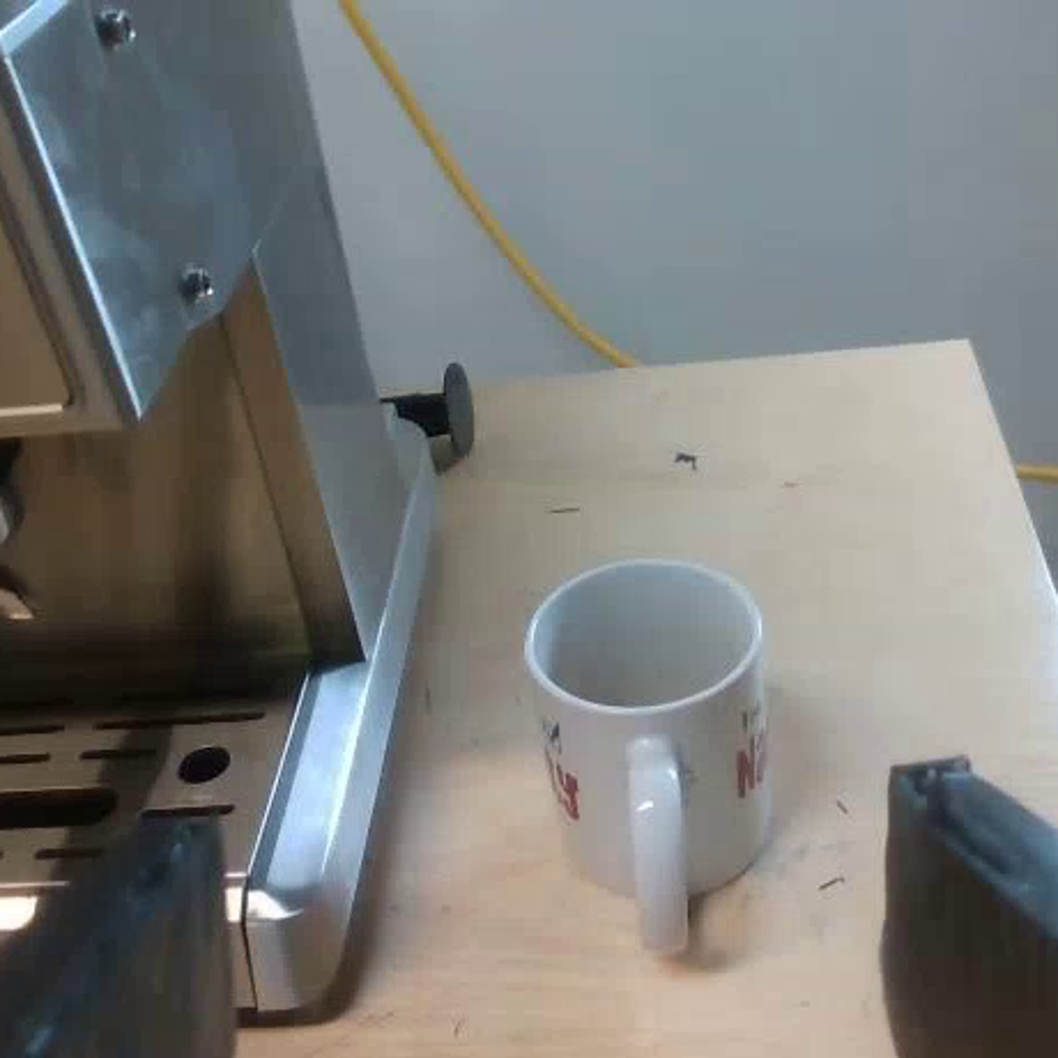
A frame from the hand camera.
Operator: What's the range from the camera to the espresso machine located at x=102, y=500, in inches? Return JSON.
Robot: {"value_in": 20.1}
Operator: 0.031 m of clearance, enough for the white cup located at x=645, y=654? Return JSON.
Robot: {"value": false}
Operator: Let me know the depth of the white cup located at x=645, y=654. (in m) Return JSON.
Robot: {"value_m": 0.527}
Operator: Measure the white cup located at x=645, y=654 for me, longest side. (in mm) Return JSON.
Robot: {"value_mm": 139}
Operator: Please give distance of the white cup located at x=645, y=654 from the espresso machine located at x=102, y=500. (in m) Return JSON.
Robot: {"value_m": 0.207}
